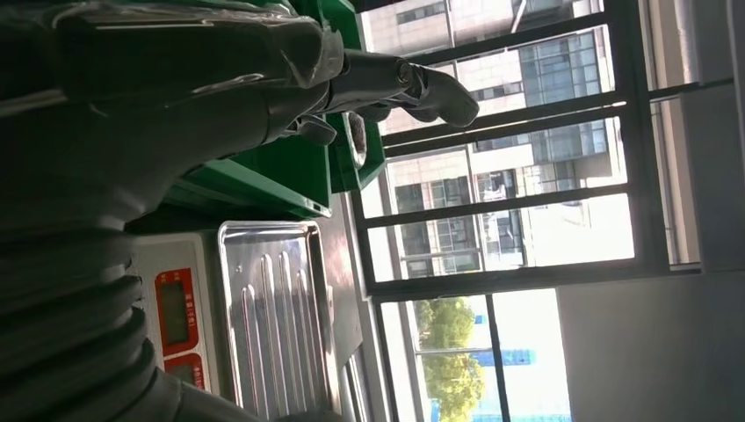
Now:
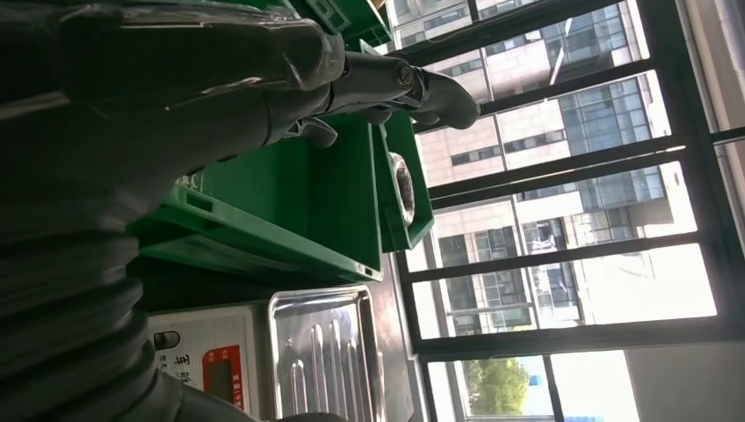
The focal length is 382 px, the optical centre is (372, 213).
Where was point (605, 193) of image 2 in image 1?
[555, 147]
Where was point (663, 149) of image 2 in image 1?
[608, 104]
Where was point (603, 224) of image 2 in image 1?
[550, 176]
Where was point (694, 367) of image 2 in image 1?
[613, 303]
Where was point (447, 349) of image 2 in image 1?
[399, 290]
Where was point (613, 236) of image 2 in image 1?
[559, 187]
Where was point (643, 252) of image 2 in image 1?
[582, 202]
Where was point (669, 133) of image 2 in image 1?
[613, 88]
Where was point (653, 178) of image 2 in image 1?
[598, 134]
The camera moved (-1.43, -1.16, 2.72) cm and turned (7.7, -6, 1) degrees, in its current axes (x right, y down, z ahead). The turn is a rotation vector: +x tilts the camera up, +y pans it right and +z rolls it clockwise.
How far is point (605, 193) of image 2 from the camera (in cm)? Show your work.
Same point in image 1: (555, 147)
Lens distortion: small
With the camera's turn undone = (555, 147) rotated by (-7.7, 6, -1) degrees = (603, 193)
Parallax in x = 603 − 605 = -2 px, too small to triangulate
Estimated depth ≈ 197.0 cm
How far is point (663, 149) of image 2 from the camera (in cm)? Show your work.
Same point in image 1: (608, 104)
Lens distortion: small
With the camera's turn undone = (608, 104) rotated by (-7.7, 6, -1) degrees = (657, 147)
Parallax in x = 657 − 663 = -6 px, too small to triangulate
Estimated depth ≈ 183.1 cm
